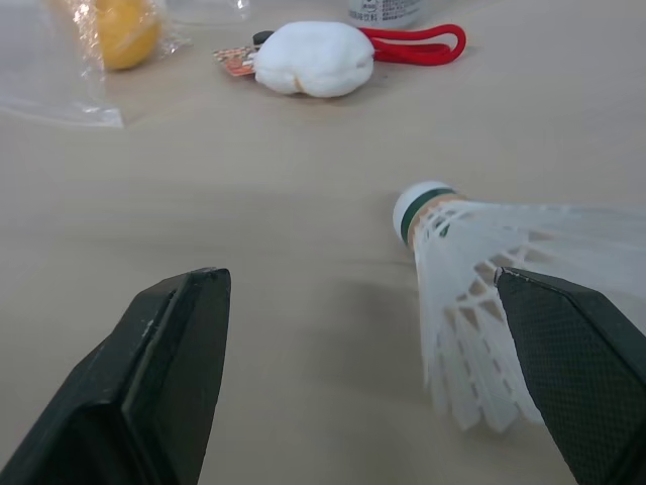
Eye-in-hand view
Determine whether the shuttlecock near (321,60) is narrower than 3.8 inches. Write 1 for yes and 0 for no.
1

depth of the shuttlecock near (321,60)
(in inches)
8.9

Between the white lid near (427,187) and the shuttlecock near (321,60), how far is it (inches)?
4.6

